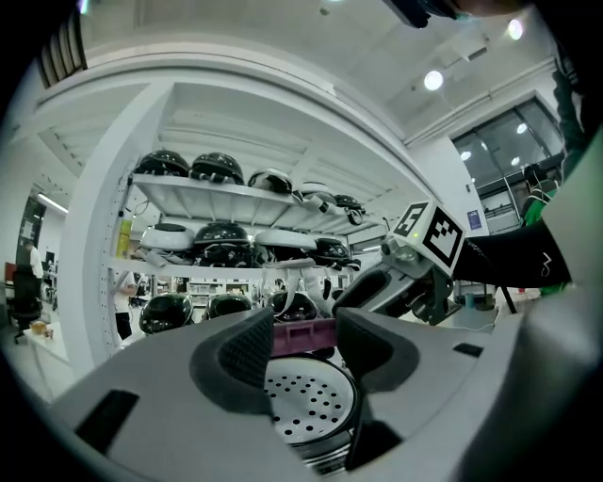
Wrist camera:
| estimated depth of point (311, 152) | 159.5cm |
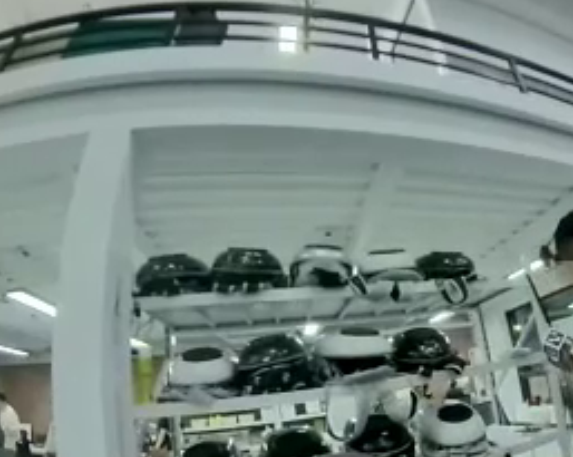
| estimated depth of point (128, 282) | 145.7cm |
